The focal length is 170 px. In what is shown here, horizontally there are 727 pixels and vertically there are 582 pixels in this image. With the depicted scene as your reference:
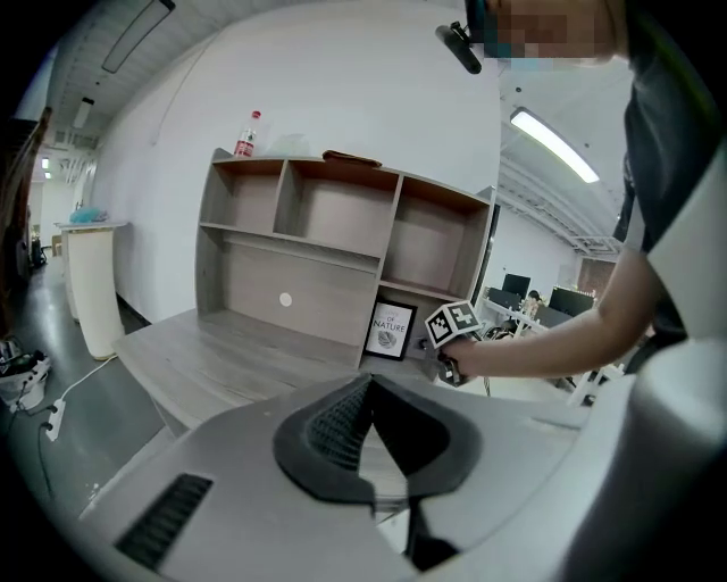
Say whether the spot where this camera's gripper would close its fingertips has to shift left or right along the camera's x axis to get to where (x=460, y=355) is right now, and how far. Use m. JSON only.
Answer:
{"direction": "right", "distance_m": 0.179}

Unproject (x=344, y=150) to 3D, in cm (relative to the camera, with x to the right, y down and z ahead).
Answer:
(-7.2, -47.2, 48.7)

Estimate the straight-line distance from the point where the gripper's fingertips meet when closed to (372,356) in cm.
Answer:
50.3

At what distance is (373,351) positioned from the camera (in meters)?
0.581

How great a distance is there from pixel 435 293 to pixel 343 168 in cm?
42.1

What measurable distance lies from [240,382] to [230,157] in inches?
28.77

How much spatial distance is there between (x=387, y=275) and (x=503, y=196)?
12.036 ft

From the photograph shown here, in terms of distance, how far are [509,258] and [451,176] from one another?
366.5 centimetres

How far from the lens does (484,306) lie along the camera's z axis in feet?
10.200

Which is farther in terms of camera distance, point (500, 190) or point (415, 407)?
point (500, 190)

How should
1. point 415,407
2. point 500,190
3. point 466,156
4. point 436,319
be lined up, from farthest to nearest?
point 500,190
point 466,156
point 436,319
point 415,407

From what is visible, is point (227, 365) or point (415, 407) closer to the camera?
point (415, 407)

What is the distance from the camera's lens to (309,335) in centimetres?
61.3

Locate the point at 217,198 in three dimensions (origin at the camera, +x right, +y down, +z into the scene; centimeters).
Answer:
(-54.4, -33.4, 46.7)

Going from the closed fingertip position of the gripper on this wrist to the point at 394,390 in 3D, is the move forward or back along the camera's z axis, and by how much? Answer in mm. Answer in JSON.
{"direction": "back", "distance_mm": 26}

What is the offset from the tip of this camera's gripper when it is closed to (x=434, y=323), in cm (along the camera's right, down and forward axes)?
(13.4, 1.7, 22.6)

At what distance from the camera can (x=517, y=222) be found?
276.6 cm

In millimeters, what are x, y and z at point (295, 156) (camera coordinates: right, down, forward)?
(-191, -363, 379)

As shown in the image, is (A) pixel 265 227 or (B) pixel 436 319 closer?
(B) pixel 436 319

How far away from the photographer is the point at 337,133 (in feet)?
1.550

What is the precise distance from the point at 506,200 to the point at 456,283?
3579mm

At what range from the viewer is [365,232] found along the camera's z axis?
540 millimetres

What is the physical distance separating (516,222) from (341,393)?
4403 mm

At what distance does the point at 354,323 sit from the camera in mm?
606

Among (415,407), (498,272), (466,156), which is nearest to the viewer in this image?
(415,407)

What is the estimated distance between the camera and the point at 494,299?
2.799 meters

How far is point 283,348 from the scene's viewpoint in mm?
503
